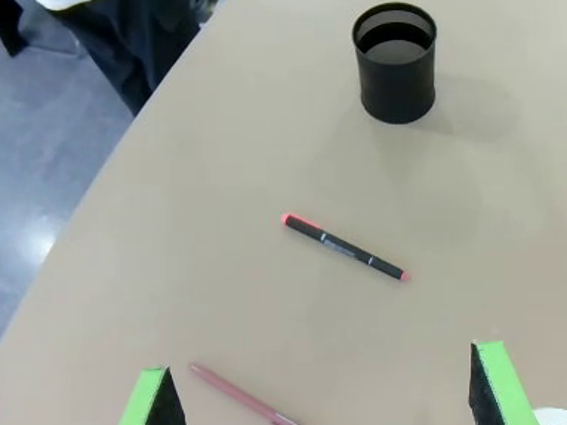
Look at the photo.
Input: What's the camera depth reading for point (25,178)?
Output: 194.0 centimetres
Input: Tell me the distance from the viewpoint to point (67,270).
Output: 57.7 centimetres
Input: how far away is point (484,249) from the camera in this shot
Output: 48.3 centimetres
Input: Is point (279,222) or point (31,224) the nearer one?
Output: point (279,222)
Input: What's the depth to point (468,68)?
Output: 57.1 centimetres
